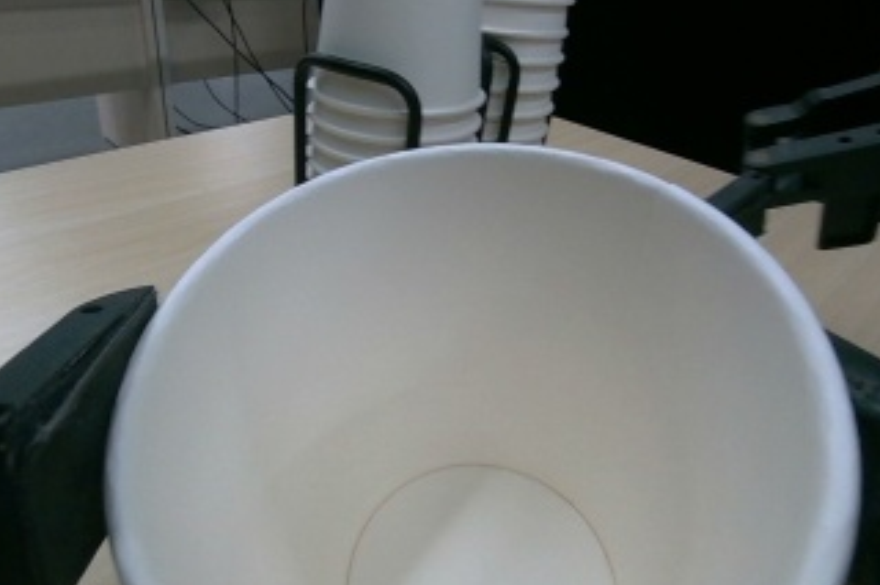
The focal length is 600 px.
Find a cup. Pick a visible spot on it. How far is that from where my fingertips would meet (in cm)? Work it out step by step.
Where the fingertips would meet: pixel (424, 309), depth: about 11.4 cm
Cup: pixel (488, 380), depth: about 10.8 cm
Ahead = object depth - fingertip depth = 10.8 - 11.4 = -0.6 cm
Right of the fingertips: about 1.1 cm
Down from the fingertips: about 1.3 cm
Straight-line distance = sqrt(ahead^2 + right^2 + down^2) = sqrt((-0.6)^2 + 1.1^2 + 1.3^2) = 1.8 cm
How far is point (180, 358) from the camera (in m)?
0.077
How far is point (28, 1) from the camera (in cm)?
143.4
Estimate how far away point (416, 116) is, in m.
0.253
